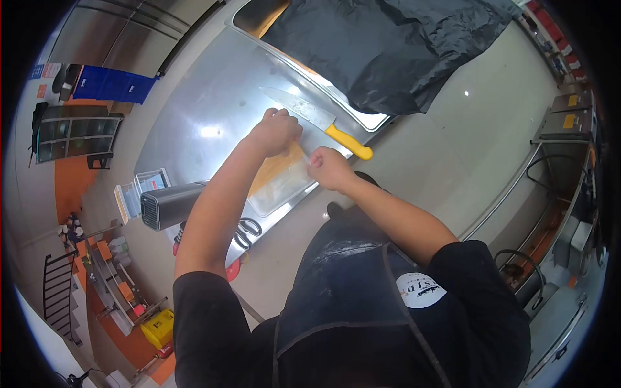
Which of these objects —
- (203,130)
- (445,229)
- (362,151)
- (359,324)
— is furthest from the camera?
(203,130)

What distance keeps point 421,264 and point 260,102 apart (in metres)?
0.587

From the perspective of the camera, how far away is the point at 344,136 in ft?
1.592

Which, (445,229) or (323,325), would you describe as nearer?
(323,325)

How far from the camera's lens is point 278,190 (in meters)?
0.501

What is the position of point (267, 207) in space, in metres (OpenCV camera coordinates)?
(-0.114, 0.018, 0.517)

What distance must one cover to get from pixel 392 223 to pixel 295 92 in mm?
423

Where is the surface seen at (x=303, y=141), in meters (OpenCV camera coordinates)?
(-0.021, -0.169, 0.553)

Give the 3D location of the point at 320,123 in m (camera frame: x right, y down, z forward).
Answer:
(0.026, -0.205, 0.498)

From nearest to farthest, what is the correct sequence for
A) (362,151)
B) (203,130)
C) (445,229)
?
1. (445,229)
2. (362,151)
3. (203,130)

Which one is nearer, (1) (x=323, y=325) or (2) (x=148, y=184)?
(1) (x=323, y=325)

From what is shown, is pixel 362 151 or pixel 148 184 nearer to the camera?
pixel 362 151

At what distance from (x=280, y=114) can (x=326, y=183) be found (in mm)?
175

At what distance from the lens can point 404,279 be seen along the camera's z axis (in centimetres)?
23.8

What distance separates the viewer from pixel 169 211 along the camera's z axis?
523mm

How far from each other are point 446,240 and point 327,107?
1.401 ft

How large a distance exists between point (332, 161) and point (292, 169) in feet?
0.398

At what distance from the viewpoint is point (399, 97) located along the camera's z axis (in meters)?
0.306

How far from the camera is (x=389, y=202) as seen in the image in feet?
1.133

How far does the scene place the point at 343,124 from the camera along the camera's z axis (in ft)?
1.610

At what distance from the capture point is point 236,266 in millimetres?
1199

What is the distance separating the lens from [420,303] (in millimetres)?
187

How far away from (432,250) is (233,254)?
59.3 centimetres
